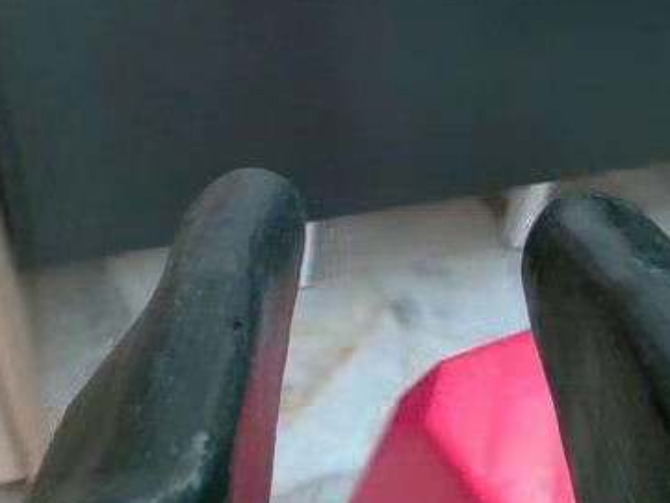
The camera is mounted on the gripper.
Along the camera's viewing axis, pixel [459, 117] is 35.1 inches out.
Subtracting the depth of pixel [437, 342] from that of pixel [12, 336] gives -15.8 inches.
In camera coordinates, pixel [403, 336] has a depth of 43.0 inches.
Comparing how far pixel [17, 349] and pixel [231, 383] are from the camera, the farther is pixel [17, 349].
